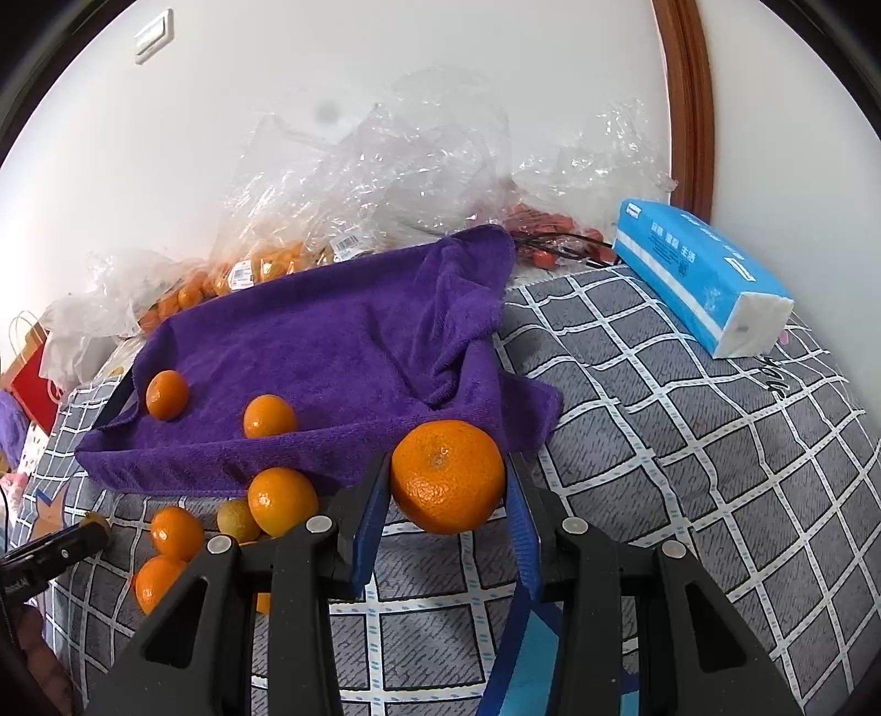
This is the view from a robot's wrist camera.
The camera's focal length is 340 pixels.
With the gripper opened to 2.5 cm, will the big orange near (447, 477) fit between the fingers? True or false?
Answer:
false
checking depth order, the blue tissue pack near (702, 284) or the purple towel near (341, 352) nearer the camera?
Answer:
the blue tissue pack
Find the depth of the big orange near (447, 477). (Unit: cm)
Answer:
10.0 cm
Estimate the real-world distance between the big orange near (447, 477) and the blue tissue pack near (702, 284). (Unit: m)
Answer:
0.204 m
